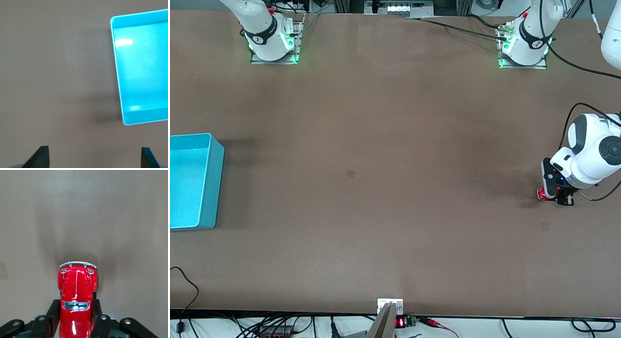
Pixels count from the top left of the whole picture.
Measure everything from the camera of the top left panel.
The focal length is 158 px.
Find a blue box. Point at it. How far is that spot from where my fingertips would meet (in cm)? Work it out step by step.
Where the fingertips would meet: pixel (96, 151), depth ≈ 16.4 cm
Blue box: pixel (156, 64), depth ≈ 54.8 cm
Ahead = object depth - fingertip depth = 54.8 - 16.4 = 38.4 cm
Right of the fingertips ≈ 18.4 cm
Down from the fingertips ≈ -16.2 cm
Total distance = √(ahead² + right² + down²) = √(38.4² + 18.4² + (-16.2)²) = 45.6 cm
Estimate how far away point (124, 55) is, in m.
0.545
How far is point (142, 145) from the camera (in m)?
0.599
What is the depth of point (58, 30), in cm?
53.2
